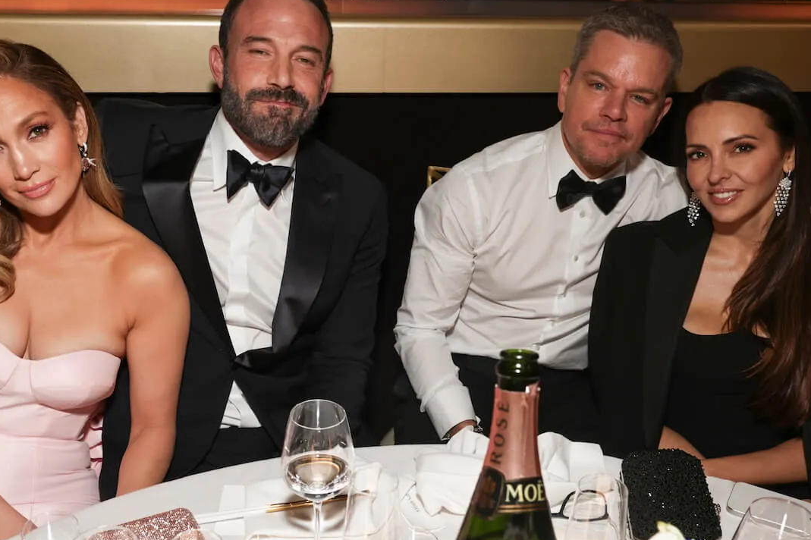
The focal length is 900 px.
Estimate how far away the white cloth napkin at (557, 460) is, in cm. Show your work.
Endpoints: (415, 475), (605, 467)
True span ≈ 31.8 cm
Span in the image = √((605 - 415)² + (475 - 467)²) = 190 px
Depth = focal length × true span / span in the image = 900 × 31.8 / 190 = 150.6 cm
